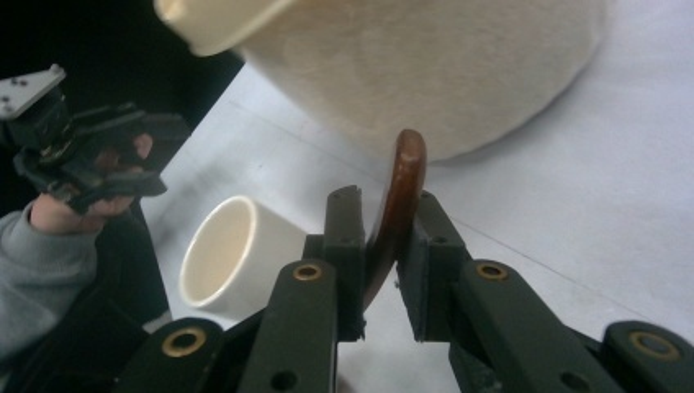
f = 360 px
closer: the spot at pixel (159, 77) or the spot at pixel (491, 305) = spot at pixel (491, 305)
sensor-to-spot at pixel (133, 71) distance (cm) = 92
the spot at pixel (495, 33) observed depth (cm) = 13
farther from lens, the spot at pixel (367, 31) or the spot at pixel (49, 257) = spot at pixel (49, 257)
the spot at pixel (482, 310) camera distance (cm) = 6
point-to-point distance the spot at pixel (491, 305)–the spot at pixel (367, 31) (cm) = 10
